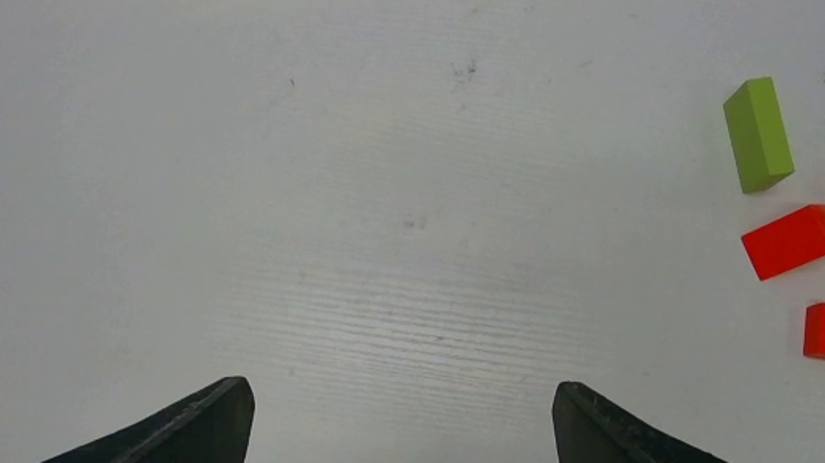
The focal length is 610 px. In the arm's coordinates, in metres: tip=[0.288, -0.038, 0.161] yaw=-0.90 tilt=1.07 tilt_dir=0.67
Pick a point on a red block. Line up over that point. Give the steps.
Red block: at (803, 235)
Where the gripper would land: (411, 417)
Error right in the picture ≈ 0.188 m
Error up in the picture ≈ 0.086 m
Picture right, in the arm's axes = (cos(yaw), sin(yaw)) = (cos(-0.90), sin(-0.90)) = (0.622, -0.783)
Picture up, in the arm's axes = (-sin(yaw), cos(yaw)) = (0.783, 0.622)
Move = error right × picture right + error up × picture up = 0.188 × (0.622, -0.783) + 0.086 × (0.783, 0.622) = (0.184, -0.094) m
New position = tip + move = (0.288, -0.038) + (0.184, -0.094) = (0.472, -0.132) m
Distance to move = √(0.184² + (-0.094)²) = 0.207 m
Lined up to begin with (within 0.02 m)? 0.207 ≥ 0.02, so no
